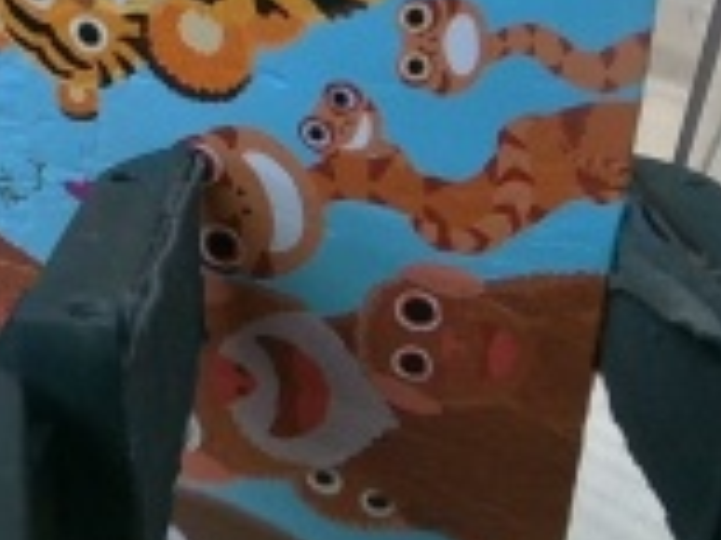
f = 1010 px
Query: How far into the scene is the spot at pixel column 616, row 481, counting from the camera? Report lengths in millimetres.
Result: 257 millimetres
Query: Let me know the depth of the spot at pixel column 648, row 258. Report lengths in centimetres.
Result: 8.8 centimetres
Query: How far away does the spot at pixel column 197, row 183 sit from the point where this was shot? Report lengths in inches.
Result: 3.5 inches
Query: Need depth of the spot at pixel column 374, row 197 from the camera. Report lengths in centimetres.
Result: 9.2 centimetres
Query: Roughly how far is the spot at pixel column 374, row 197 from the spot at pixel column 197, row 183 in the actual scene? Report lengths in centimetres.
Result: 1.6 centimetres
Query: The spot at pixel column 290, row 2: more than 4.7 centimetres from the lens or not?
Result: yes
